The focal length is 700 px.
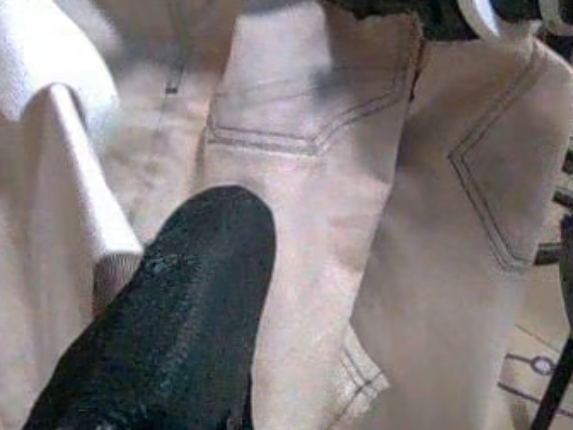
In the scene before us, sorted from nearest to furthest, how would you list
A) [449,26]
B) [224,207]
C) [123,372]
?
[123,372] → [224,207] → [449,26]

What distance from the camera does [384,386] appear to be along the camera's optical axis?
0.473 metres

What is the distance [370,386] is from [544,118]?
218 millimetres

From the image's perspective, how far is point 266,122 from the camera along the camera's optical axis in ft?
1.211

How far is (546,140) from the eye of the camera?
0.371 meters

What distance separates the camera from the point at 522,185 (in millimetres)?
384

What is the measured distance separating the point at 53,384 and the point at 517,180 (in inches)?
13.99

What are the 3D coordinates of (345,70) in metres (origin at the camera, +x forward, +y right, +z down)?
(0.375, 0.033, -0.079)

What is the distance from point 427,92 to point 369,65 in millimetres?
40

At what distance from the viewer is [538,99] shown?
366mm

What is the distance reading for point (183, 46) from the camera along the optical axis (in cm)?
39.1

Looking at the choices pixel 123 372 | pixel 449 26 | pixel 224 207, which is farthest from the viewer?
pixel 449 26

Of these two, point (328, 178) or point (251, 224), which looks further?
point (328, 178)

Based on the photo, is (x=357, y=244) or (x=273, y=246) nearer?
(x=273, y=246)

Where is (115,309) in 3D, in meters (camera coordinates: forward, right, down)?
(0.072, -0.017, 0.009)

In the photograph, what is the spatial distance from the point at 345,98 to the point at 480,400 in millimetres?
215

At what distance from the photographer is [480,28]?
0.289m

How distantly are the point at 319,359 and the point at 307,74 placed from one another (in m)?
0.175

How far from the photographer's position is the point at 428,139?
0.403 m

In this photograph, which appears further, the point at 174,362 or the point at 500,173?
the point at 500,173

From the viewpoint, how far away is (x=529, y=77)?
363mm

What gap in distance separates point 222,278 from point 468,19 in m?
0.250

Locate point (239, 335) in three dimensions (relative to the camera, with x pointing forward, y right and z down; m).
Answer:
(0.085, -0.005, 0.014)
